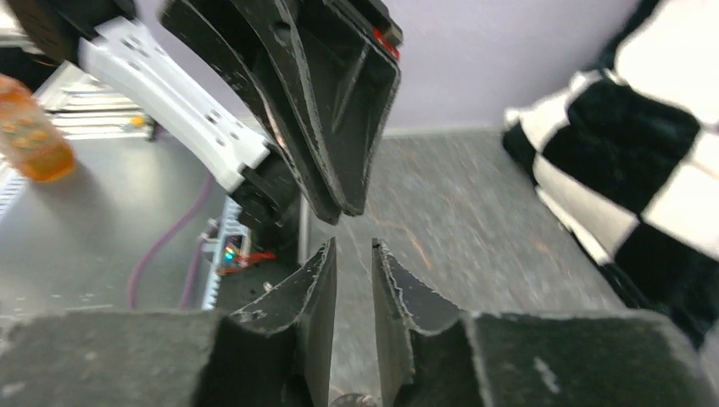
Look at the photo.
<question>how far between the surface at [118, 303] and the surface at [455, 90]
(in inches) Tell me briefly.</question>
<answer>Estimated: 26.0 inches.</answer>
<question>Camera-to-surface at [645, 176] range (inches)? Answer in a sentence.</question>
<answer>The depth is 17.2 inches.</answer>
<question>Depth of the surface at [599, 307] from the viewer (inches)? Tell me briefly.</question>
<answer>Around 18.1 inches.</answer>
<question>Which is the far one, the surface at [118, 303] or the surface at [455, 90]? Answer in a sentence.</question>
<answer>The surface at [455, 90] is the farther one.</answer>
